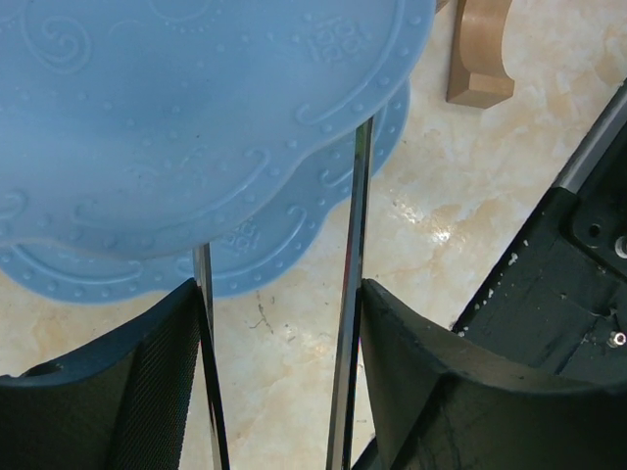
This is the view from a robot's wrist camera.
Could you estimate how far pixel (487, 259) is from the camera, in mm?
251

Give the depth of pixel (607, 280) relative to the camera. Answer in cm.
26.0

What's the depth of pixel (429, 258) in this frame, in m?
0.245

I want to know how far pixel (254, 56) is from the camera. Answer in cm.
11.6

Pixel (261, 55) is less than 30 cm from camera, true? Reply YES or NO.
YES

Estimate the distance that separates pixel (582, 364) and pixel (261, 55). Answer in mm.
253

